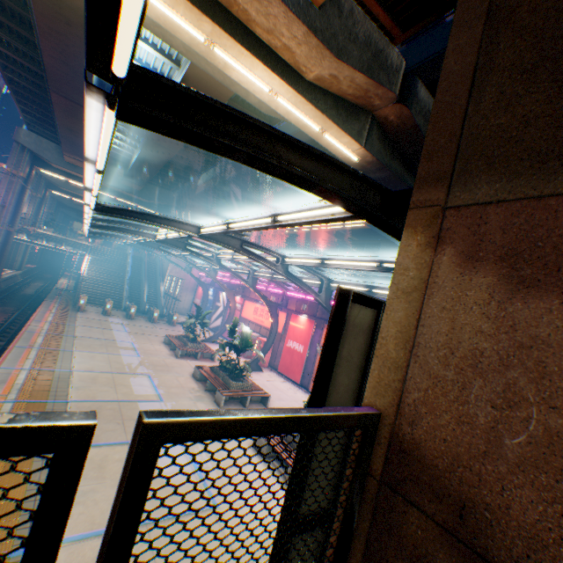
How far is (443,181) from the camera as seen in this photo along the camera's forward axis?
1.60m

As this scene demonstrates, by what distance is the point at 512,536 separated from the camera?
1.04 meters

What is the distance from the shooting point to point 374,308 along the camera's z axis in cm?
294

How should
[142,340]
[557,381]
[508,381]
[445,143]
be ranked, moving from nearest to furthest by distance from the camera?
[557,381] → [508,381] → [445,143] → [142,340]

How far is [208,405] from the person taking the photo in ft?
40.7

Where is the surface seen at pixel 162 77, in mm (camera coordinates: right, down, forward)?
(-874, -1494, 2064)

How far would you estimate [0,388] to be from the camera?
961 centimetres

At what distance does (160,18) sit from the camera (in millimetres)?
8273

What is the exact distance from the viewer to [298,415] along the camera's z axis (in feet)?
3.76

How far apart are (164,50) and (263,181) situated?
1267 centimetres

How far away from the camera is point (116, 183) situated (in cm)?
3288

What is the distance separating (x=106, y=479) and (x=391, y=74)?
605 inches

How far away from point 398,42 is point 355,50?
2.26 meters

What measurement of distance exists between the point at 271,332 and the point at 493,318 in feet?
63.9

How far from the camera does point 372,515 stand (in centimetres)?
145

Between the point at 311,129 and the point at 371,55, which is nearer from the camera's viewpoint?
the point at 371,55

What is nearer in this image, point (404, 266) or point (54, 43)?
point (404, 266)

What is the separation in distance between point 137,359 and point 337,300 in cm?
1649

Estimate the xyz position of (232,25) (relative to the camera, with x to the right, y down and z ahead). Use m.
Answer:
(-1.44, -7.57, 8.30)

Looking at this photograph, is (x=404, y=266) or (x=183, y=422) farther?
(x=404, y=266)

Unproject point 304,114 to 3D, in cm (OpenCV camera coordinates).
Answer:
(89, -639, 1079)

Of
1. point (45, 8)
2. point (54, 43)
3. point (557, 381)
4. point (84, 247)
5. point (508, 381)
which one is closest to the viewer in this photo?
point (557, 381)

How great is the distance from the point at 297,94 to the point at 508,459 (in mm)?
11379
